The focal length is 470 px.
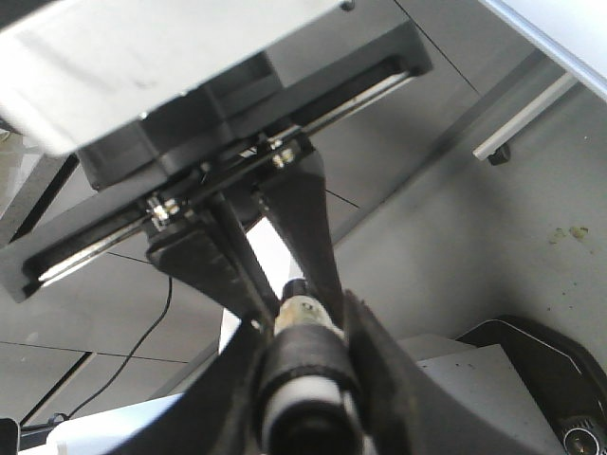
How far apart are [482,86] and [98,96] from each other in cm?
108.5

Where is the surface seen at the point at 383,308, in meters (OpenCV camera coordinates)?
(0.219, 0.242, 1.228)

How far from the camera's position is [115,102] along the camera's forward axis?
88 mm

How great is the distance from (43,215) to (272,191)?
905 mm

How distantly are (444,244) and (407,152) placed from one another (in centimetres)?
24.4

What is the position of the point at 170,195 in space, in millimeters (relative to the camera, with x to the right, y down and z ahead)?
(-44, -7, 157)

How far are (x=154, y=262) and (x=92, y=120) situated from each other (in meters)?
0.08

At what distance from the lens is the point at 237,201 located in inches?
7.08

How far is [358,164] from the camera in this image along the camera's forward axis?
3.711ft

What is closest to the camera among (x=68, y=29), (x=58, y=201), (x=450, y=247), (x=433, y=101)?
(x=68, y=29)

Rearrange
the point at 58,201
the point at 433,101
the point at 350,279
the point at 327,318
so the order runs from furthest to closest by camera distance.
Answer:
the point at 350,279 → the point at 433,101 → the point at 58,201 → the point at 327,318

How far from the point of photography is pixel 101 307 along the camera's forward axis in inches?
48.51

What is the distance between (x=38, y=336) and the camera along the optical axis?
1.25 m

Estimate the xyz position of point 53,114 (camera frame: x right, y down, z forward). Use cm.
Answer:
(-4.5, -1.9, 8.6)

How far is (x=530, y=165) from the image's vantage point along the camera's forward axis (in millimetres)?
1054

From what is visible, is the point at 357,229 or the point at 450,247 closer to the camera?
the point at 450,247

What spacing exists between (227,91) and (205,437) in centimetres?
10.7

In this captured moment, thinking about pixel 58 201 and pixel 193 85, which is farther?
pixel 58 201

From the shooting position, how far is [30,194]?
2.876 feet

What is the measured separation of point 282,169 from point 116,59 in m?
0.08

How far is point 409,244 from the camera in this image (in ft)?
4.01

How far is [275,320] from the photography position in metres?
0.16

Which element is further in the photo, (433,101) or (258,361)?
(433,101)
